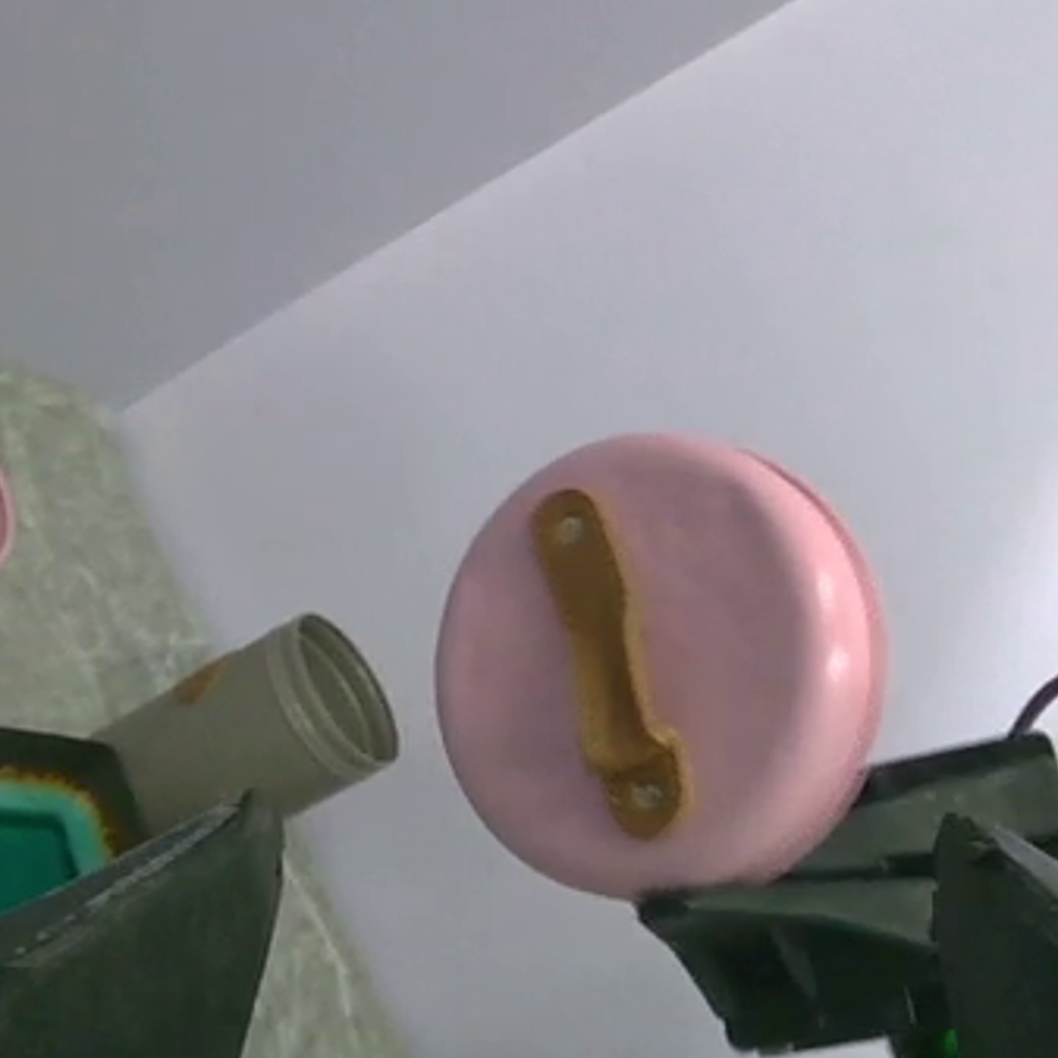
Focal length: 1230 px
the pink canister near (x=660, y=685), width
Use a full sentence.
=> The width of the pink canister near (x=660, y=685) is 0.104m.
